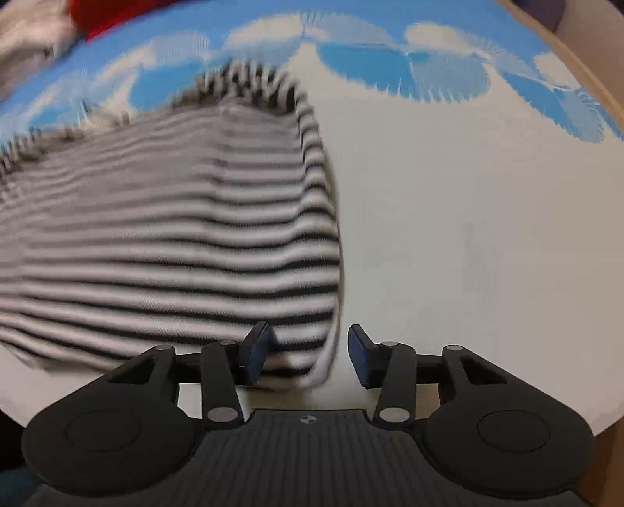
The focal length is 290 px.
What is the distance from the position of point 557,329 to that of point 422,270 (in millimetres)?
150

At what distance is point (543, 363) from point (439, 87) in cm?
33.9

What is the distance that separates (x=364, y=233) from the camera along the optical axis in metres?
0.228

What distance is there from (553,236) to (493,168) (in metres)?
0.097

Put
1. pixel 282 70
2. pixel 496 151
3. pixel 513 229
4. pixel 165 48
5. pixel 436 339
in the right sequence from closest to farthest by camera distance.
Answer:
pixel 436 339 → pixel 513 229 → pixel 496 151 → pixel 282 70 → pixel 165 48

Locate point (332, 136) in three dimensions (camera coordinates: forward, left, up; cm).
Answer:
(26.8, -2.0, 12.5)

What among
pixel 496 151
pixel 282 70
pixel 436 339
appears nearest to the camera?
pixel 436 339

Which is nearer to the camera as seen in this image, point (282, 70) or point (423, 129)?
point (423, 129)

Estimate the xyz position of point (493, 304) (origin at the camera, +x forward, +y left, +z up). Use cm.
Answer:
(20.3, -14.7, -3.3)

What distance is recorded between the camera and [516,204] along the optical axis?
9.29 inches

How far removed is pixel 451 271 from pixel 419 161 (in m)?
0.111

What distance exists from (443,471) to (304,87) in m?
0.362

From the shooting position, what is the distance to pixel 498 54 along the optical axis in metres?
0.358

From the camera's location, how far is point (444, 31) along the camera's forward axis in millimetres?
383

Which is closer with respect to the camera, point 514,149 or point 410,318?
point 410,318

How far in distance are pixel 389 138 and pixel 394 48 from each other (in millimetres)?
220

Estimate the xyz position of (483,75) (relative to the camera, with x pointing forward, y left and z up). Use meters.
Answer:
(0.323, -0.265, 0.290)

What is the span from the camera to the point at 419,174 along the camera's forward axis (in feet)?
0.816

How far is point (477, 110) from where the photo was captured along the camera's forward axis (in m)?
0.286

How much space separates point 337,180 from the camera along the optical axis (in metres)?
0.247

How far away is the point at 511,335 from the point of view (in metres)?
0.192

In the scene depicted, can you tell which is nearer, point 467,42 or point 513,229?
point 513,229

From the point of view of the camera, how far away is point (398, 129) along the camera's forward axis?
27.1 cm
